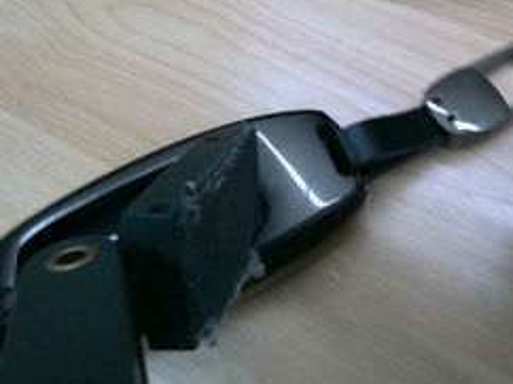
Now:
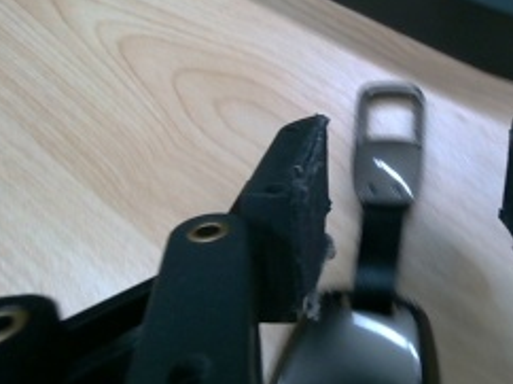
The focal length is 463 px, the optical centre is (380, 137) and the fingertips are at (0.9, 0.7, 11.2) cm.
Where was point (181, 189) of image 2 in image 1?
[74, 83]
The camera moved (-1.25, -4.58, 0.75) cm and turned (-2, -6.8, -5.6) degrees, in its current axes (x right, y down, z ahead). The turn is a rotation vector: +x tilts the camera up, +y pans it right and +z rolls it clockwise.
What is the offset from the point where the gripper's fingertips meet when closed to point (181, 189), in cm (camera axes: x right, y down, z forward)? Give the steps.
In image 1: (74, 83)
Lens distortion: small
Corrected for the turn = (74, 83) rotated by (2, 6.8, 5.6) degrees = (153, 45)
Parallax in y = 45 - 189 = -144 px
Pixels from centre = 45 - 137 = -92 px
Depth = (focal length * move down - pixels from centre * move ahead) / parallax = (463 * (-4.58) - (-92) * 0.75) / (-144) = (-2120.54 - (-69)) / (-144) = -2051.54 / (-144) = 14.2 cm
Right of the camera = (x - centre x) * depth / focal length = (181 - 380) * 14.2 / 463 = -6.1 cm
Down from the camera = (y - centre y) * depth / focal length = (189 - 137) * 14.2 / 463 = 1.6 cm
Offset = (right, down, depth) - fingertips = (-6.1, 1.6, 14.2) - (0.9, 0.7, 11.2) = (-7.0, 0.9, 3.0) cm
If I closed now, would that point be between the fingertips? no
